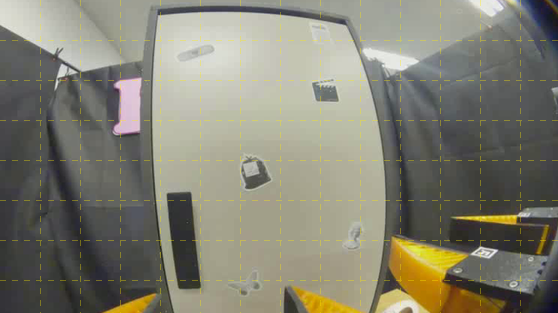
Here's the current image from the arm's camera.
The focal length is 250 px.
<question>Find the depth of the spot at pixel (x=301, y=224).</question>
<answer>about 34.9 cm</answer>
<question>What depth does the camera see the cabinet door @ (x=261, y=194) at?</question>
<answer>about 33.5 cm</answer>
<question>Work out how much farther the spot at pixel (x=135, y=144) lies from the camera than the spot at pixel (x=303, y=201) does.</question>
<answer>about 55.3 cm</answer>
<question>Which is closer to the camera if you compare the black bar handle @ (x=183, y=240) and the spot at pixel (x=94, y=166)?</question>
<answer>the black bar handle @ (x=183, y=240)</answer>
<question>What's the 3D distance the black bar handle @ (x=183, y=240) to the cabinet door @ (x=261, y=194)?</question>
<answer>about 12.9 cm</answer>
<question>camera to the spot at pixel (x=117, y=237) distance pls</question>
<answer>about 76.1 cm</answer>
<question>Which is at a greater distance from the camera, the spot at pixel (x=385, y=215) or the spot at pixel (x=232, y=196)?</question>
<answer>the spot at pixel (x=385, y=215)</answer>
